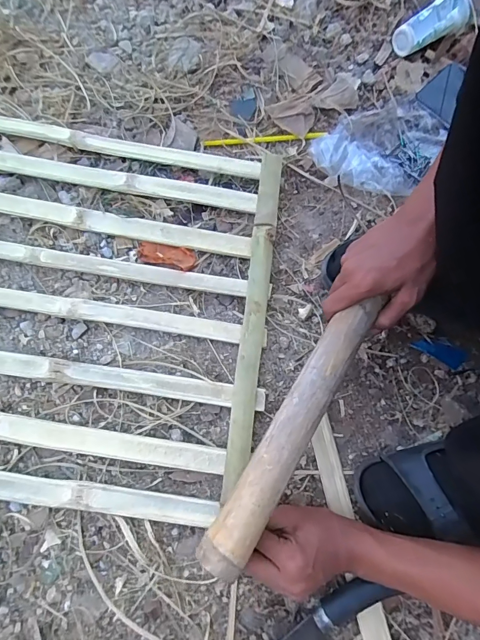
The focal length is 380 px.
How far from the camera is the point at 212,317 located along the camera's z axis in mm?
496

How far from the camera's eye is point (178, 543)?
0.416m

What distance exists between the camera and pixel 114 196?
51.7 cm

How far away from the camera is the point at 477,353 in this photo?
0.512m

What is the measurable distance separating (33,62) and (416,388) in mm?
741

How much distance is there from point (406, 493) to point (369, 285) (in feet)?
0.733

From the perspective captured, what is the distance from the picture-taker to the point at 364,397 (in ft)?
1.608

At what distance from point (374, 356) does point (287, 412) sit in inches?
7.48

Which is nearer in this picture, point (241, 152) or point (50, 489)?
point (50, 489)

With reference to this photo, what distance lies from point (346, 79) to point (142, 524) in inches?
28.36

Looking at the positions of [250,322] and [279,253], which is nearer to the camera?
[250,322]

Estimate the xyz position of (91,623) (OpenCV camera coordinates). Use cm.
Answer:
(-15.6, 31.6, 38.2)

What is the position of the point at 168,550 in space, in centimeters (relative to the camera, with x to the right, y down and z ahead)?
(-8.0, 25.3, 41.2)

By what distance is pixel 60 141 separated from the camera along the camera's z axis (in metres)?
0.526

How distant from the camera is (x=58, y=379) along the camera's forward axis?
1.431 feet

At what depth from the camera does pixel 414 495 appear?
0.414 meters

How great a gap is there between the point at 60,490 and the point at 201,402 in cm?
18.2

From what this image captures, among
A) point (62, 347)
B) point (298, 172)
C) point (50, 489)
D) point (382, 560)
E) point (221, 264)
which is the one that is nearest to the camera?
point (382, 560)

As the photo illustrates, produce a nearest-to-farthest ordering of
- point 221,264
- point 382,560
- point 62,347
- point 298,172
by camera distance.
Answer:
point 382,560, point 62,347, point 221,264, point 298,172

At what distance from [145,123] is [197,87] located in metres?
0.110

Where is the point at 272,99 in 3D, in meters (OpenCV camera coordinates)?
(0.051, -0.356, 0.626)

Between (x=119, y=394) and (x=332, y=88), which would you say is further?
(x=332, y=88)

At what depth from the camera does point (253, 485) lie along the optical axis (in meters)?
0.345
